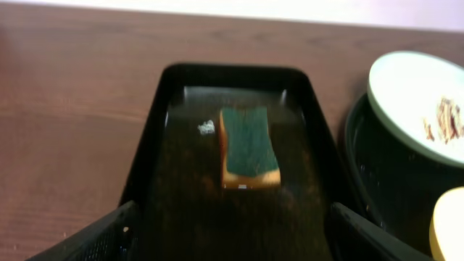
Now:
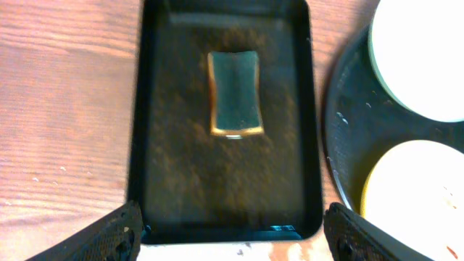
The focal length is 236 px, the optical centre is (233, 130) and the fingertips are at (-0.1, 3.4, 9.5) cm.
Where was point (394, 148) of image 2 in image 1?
[443, 197]
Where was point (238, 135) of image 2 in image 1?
[253, 186]
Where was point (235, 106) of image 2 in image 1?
[248, 151]
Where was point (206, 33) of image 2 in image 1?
[216, 102]
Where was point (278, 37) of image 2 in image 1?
[283, 105]
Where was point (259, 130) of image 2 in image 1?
[278, 178]
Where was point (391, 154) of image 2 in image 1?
[442, 205]
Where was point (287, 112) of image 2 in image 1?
[304, 166]
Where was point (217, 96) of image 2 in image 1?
[228, 144]
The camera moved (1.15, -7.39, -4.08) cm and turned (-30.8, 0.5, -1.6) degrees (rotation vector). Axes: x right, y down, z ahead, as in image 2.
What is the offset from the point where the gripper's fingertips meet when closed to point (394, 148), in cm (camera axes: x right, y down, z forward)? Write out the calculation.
Match in image 1: (443, 197)
Lens distortion: small
With the camera's turn undone = (443, 197) rotated by (30.8, -0.5, 1.6) degrees = (437, 73)
Disparity in y = 73 - 148 = -75 px
Pixels from centre = 73 - 130 = -57 px
Depth = (focal length * move down - pixels from centre * move ahead) / disparity = (236 * (-7.39) - (-57) * (-4.08)) / (-75) = (-1744.04 - 232.56) / (-75) = -1976.6 / (-75) = 26.4 cm
Right of the camera ≈ 18.2 cm
Down from the camera ≈ 2.0 cm
From the fingertips = (right, down, depth) - fingertips = (18.2, 2.0, 26.4) - (-0.1, 3.4, 9.5) = (18.3, -1.4, 16.9) cm
Is that point where the fingertips would close? no
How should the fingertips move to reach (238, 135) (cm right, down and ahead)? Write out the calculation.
Match in image 1: (253, 186)
Lens distortion: small
With the camera's turn undone = (253, 186) rotated by (30.8, -0.5, 1.6) degrees = (251, 56)
Disparity in y = 56 - 135 = -79 px
Pixels from centre = 56 - 130 = -74 px
Depth = (focal length * move down - pixels from centre * move ahead) / disparity = (236 * (-7.39) - (-74) * (-4.08)) / (-79) = (-1744.04 - 301.92) / (-79) = -2045.96 / (-79) = 25.9 cm
Right of the camera = (x - centre x) * depth / focal length = (238 - 233) * 25.9 / 236 = 0.5 cm
Down from the camera = (y - centre y) * depth / focal length = (135 - 130) * 25.9 / 236 = 0.5 cm
From the fingertips = (right, down, depth) - fingertips = (0.5, 0.5, 25.9) - (-0.1, 3.4, 9.5) = (0.6, -2.9, 16.4) cm
Is that point where the fingertips would close? no
